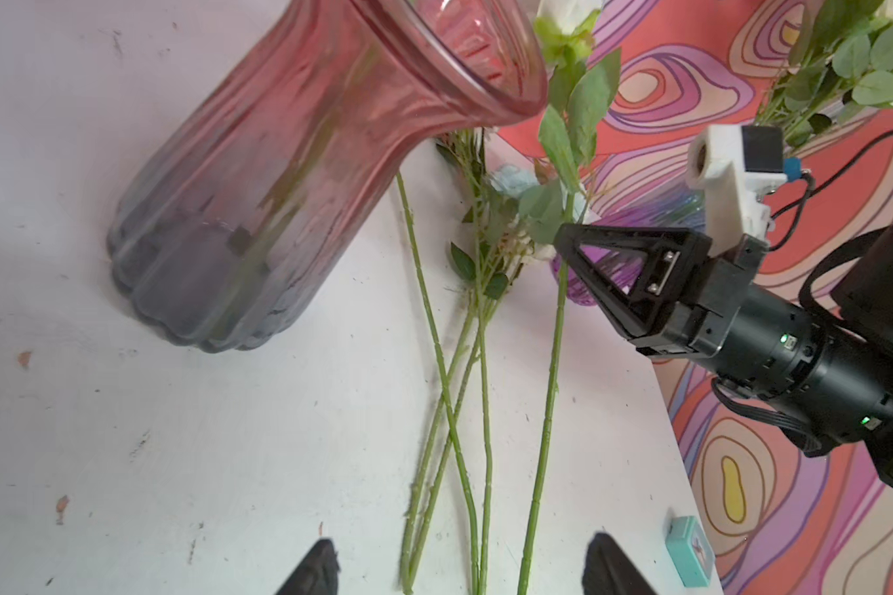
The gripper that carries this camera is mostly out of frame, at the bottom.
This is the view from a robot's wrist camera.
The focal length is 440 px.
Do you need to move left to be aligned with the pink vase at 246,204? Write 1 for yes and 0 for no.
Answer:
1
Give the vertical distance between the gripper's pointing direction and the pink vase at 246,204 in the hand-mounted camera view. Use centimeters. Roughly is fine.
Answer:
5 centimetres up
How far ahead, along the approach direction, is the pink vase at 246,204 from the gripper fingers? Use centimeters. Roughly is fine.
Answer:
12 centimetres
